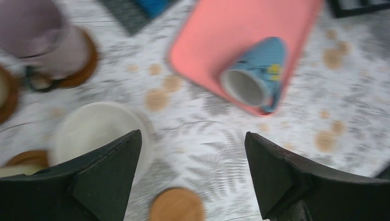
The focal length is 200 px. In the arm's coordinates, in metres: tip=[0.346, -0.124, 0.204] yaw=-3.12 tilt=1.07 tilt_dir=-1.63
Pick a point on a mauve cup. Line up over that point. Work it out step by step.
Mauve cup: pixel (43, 41)
Going straight down, the gripper lands at: (177, 144)
Error right in the picture ≈ -0.188 m
Error up in the picture ≈ 0.133 m
Picture right, in the arm's axes = (cos(yaw), sin(yaw)) = (cos(-3.12), sin(-3.12)) = (-1.000, -0.022)
Picture up, in the arm's axes = (-sin(yaw), cos(yaw)) = (0.022, -1.000)
Move = error right × picture right + error up × picture up = -0.188 × (-1.000, -0.022) + 0.133 × (0.022, -1.000) = (0.191, -0.129) m
Goal = tip + move = (0.346, -0.124) + (0.191, -0.129) = (0.537, -0.253) m
Length of the move = √(0.191² + (-0.129)²) = 0.230 m
Lined up to begin with (within 0.02 m)? 0.230 ≥ 0.02, so no
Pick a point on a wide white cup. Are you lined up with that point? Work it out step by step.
Wide white cup: pixel (94, 133)
Going straight down, the gripper lands at: (177, 144)
Error right in the picture ≈ -0.131 m
Error up in the picture ≈ 0.015 m
Picture right, in the arm's axes = (cos(yaw), sin(yaw)) = (cos(-3.12), sin(-3.12)) = (-1.000, -0.022)
Picture up, in the arm's axes = (-sin(yaw), cos(yaw)) = (0.022, -1.000)
Move = error right × picture right + error up × picture up = -0.131 × (-1.000, -0.022) + 0.015 × (0.022, -1.000) = (0.131, -0.012) m
Goal = tip + move = (0.346, -0.124) + (0.131, -0.012) = (0.477, -0.136) m
Length of the move = √(0.131² + (-0.012)²) = 0.132 m
Lined up (within 0.02 m)? 0.132 ≥ 0.02, so no
